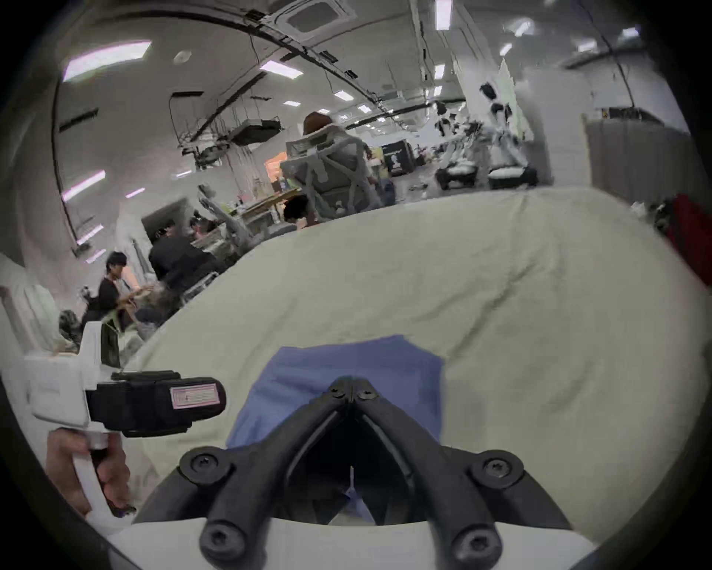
Depth reading at the spot at pixel 429,109? [inches] Just the number.
200.6
distance from camera to the spot at pixel 362,274? [inches] Just the number.
18.2
Give me the range from the camera to the spot at pixel 454,352. [inches] Just the number.
8.7
Need to know the nearer one: the spot at pixel 348,115 or the spot at pixel 233,350.
spot at pixel 233,350
What is the depth value of the spot at pixel 242,245? [inches] Just the number.
64.5
